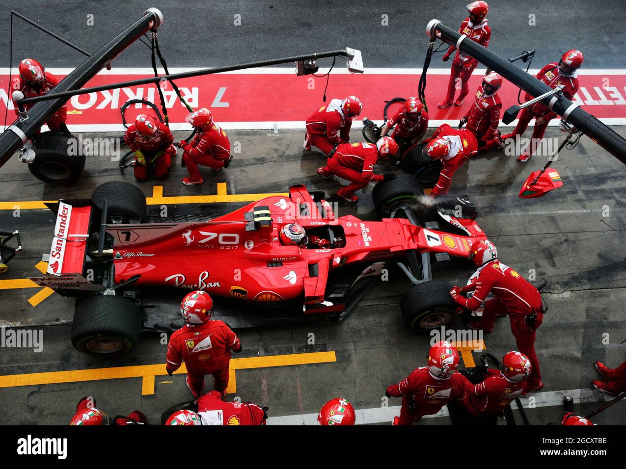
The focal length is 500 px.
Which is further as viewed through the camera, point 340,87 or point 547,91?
point 340,87

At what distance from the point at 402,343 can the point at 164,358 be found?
3.21m

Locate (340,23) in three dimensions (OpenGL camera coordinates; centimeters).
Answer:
(62, 486, -1160)

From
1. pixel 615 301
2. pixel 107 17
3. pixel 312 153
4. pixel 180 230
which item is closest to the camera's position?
pixel 180 230

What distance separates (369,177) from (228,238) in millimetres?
2592

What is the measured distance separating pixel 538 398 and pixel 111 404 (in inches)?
216

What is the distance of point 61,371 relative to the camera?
6.35m

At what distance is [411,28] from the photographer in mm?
11756

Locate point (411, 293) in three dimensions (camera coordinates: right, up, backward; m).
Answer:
(1.32, -0.79, -6.73)

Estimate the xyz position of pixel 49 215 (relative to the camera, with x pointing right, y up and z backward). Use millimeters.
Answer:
(-4112, 303, -7849)

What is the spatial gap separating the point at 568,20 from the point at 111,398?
13067 millimetres

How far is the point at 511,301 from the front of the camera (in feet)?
20.8

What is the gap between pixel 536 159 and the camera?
31.5ft

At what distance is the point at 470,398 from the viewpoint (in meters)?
5.93

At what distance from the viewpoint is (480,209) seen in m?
8.73

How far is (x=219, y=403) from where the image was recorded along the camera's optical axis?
4.97m

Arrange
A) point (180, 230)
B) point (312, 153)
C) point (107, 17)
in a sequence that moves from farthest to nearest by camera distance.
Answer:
1. point (107, 17)
2. point (312, 153)
3. point (180, 230)

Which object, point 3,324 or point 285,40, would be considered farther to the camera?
point 285,40

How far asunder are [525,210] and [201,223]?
18.6 ft

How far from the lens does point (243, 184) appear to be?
862 centimetres

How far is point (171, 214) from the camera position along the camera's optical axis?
813cm

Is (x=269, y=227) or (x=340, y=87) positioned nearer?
(x=269, y=227)

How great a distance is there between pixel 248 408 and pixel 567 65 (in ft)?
25.0
